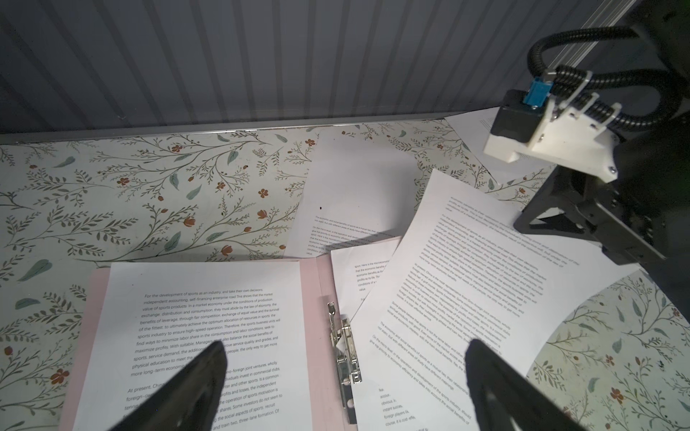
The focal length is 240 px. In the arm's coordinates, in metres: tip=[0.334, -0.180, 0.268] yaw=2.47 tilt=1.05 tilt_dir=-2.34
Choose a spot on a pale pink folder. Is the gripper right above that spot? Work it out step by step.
Pale pink folder: pixel (324, 370)
Where the gripper would land: (310, 376)
Gap right in the image ≈ 0.017 m
Gap up in the image ≈ 0.006 m
Image right, in the arm's axes = (cos(yaw), sin(yaw)) = (cos(2.47), sin(2.47)) = (-0.783, 0.622)
Image up, in the arm's axes = (-sin(yaw), cos(yaw)) = (-0.622, -0.783)
Move = gap right * image right + gap up * image up = 0.017 * (-0.783, 0.622) + 0.006 * (-0.622, -0.783) = (-0.017, 0.006) m
Target = tip + move = (0.334, -0.180) + (-0.017, 0.006) = (0.317, -0.174) m
Length of the move = sqrt((-0.017)^2 + 0.006^2) = 0.018 m
Lined up (within 0.02 m)? 0.018 < 0.02, so yes
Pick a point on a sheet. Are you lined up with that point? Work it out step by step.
Sheet: pixel (473, 280)
Where the gripper would land: (310, 376)
Gap right in the image ≈ 0.199 m
Gap up in the image ≈ 0.095 m
Image right, in the arm's axes = (cos(yaw), sin(yaw)) = (cos(2.47), sin(2.47)) = (-0.783, 0.622)
Image up, in the arm's axes = (-sin(yaw), cos(yaw)) = (-0.622, -0.783)
Move = gap right * image right + gap up * image up = 0.199 * (-0.783, 0.622) + 0.095 * (-0.622, -0.783) = (-0.215, 0.049) m
Target = tip + move = (0.334, -0.180) + (-0.215, 0.049) = (0.119, -0.131) m
Length of the move = sqrt((-0.215)^2 + 0.049^2) = 0.221 m
Lined up (within 0.02 m)? 0.221 >= 0.02, so no
